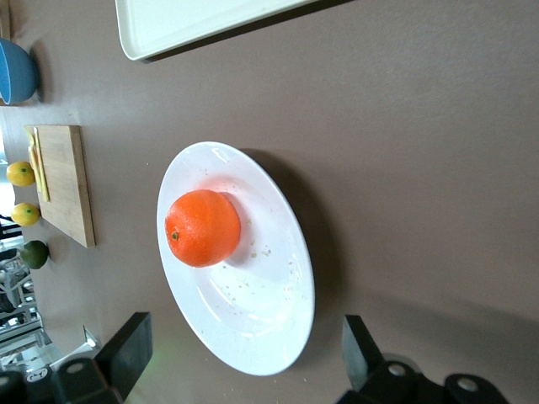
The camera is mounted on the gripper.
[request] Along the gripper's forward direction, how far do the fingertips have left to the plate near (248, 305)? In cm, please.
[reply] Roughly 16.1cm.
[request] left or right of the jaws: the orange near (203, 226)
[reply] Left, judging by the image.
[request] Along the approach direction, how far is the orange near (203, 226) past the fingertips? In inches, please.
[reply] 4.9in forward.
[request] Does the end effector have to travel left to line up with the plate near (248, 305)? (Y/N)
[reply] Y
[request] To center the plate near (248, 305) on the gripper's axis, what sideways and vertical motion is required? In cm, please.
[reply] Shift 1.2cm left and 6.3cm down.
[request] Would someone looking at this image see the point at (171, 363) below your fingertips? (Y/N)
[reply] Y.
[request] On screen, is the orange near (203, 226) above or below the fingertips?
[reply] In the image, the orange near (203, 226) is above the fingertips.
